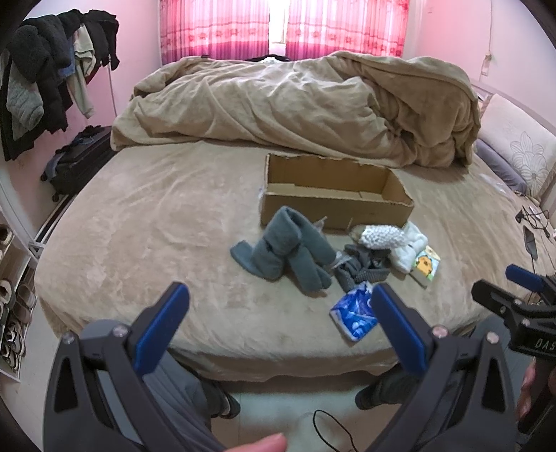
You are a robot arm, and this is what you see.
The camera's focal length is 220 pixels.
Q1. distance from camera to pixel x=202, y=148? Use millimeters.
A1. The depth is 548 millimeters.

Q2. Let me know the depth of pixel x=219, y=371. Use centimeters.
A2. I'd say 28.9 centimeters.

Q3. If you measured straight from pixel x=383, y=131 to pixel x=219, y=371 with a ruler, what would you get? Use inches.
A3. 26.3 inches

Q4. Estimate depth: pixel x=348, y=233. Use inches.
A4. 14.0 inches from the camera.

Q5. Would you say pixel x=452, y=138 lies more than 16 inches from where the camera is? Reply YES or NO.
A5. YES.

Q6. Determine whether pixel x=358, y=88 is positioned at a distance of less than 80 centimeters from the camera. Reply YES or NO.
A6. YES.

